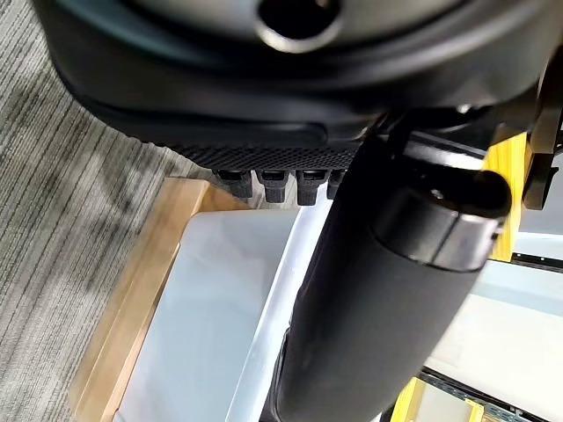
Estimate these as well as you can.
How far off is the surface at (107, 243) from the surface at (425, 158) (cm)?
62.9 centimeters

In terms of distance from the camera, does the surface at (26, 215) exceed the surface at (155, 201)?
no

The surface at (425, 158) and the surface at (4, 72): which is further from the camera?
the surface at (4, 72)

